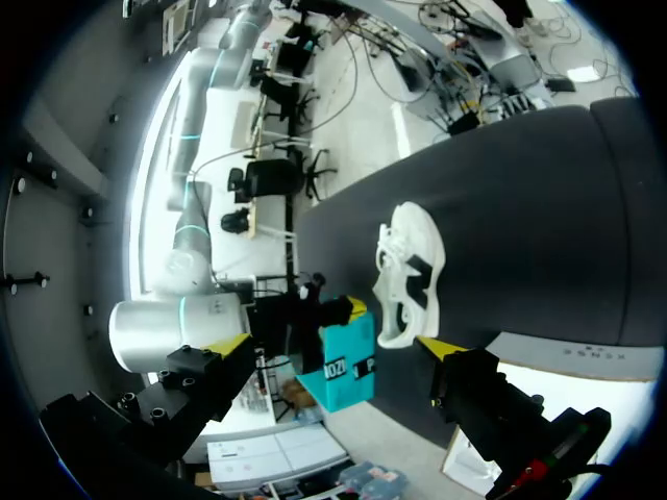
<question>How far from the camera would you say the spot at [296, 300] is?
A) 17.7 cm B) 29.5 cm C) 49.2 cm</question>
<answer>B</answer>
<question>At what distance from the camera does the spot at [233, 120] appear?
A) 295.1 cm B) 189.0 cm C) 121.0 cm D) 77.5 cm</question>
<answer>A</answer>
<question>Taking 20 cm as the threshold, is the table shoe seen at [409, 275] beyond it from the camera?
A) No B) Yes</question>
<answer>B</answer>
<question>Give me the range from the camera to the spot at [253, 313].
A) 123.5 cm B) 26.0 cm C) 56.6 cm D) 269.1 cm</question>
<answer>B</answer>
